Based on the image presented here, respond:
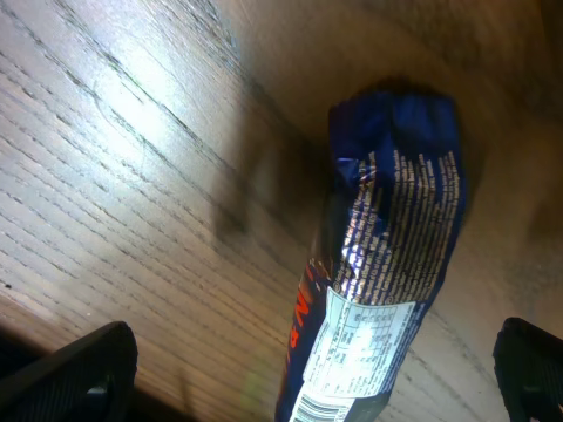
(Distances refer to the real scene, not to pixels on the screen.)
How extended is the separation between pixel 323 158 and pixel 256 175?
2.0cm

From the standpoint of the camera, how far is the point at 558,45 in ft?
0.27

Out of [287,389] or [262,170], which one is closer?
[262,170]

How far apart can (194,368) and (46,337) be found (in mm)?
60

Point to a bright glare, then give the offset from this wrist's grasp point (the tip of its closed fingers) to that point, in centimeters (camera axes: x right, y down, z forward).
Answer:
(141,59), offset (-4.2, -7.2, 0.2)

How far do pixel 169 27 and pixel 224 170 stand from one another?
39 millimetres

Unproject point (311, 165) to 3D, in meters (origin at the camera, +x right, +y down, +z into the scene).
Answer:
(0.009, -0.013, 0.107)

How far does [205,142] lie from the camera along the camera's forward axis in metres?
0.11

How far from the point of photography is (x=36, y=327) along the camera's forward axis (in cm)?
15.7

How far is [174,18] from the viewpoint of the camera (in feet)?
0.30

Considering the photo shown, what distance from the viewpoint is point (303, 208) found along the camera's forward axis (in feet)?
0.38

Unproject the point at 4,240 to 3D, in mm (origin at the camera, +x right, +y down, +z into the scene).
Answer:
(-92, 10, 134)

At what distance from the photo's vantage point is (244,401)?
0.17 metres

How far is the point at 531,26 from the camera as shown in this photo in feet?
0.27

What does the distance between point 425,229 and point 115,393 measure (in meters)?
0.08

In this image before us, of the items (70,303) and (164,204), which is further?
(70,303)

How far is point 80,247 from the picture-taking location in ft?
0.43

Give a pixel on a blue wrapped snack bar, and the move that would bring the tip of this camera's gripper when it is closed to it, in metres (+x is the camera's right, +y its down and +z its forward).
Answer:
(392, 235), offset (0.017, -0.029, -0.011)

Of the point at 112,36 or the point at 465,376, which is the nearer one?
the point at 112,36
